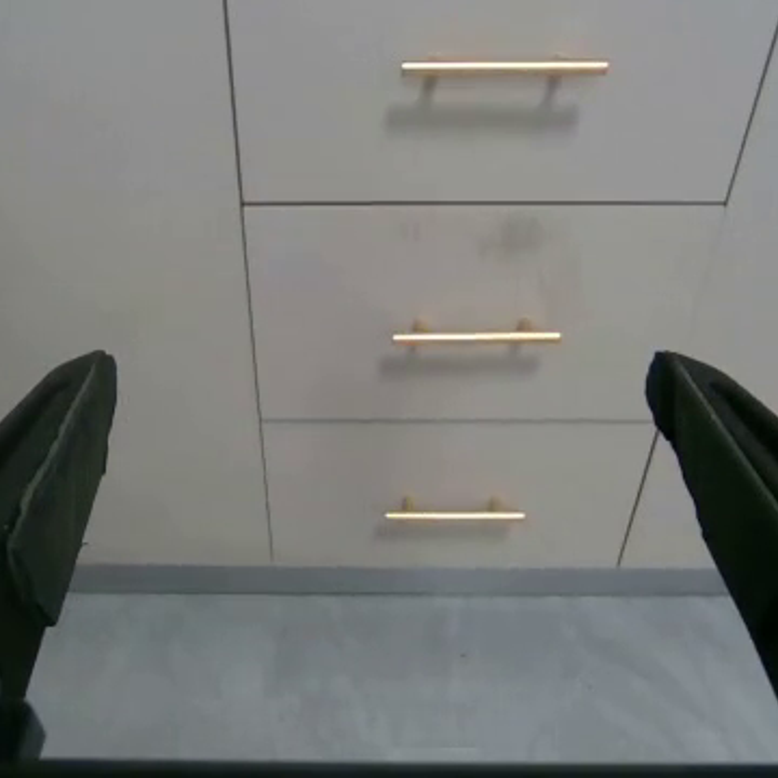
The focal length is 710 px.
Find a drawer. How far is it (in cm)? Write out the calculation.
Location: (364, 132)
Edges: (236, 101), (753, 101)
Span in the image = 753 − 236 = 517 px
True span ≈ 37.3 cm
Depth = focal length × true span ÷ span in the image = 710 × 37.3 ÷ 517 = 51.2 cm
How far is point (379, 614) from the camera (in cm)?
83.1
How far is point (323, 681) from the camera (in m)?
0.780
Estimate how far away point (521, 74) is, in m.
0.495
